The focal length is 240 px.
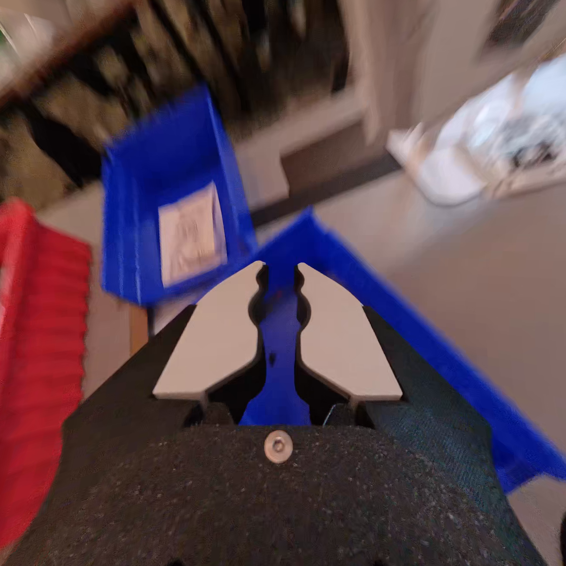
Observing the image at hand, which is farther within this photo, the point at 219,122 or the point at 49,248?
the point at 219,122

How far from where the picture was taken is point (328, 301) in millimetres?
97

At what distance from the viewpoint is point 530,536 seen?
21.1 centimetres

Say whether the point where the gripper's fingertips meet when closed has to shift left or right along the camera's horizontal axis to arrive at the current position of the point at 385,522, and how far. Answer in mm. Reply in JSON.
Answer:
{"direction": "right", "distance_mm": 18}

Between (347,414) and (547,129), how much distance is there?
43.0cm

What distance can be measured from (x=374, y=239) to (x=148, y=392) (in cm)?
32.2

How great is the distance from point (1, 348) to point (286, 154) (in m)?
0.464

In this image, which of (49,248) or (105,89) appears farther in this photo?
(105,89)

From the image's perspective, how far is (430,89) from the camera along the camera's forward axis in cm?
14.5

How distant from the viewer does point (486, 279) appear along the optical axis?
27.3cm

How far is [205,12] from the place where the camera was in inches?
49.06

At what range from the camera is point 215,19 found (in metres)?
1.978

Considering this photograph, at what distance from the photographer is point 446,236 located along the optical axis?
29.9 cm

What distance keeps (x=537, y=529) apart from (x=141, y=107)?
266.2cm

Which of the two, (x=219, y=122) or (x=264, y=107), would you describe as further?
(x=264, y=107)

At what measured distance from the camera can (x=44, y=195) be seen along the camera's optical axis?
6.787ft

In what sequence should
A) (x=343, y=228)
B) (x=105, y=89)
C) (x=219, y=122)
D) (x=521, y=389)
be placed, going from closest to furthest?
(x=521, y=389) → (x=343, y=228) → (x=219, y=122) → (x=105, y=89)

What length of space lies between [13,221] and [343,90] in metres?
1.586

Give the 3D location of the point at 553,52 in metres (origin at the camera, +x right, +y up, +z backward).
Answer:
(0.186, 0.158, -0.163)

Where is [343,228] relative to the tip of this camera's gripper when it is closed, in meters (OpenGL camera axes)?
(0.089, 0.070, -0.203)

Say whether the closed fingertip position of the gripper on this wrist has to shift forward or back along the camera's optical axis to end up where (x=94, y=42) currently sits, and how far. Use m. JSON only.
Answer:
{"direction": "forward", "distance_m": 0.904}

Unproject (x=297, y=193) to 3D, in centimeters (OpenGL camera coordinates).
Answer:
(2.4, 14.6, -38.9)

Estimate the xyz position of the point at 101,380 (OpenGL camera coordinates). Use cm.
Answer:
(-25.1, -13.4, -32.9)

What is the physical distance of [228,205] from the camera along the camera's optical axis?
0.428 meters

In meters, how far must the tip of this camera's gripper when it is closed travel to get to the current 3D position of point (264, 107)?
1.754

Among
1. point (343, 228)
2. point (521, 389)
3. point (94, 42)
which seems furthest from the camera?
point (94, 42)

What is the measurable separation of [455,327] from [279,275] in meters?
0.214
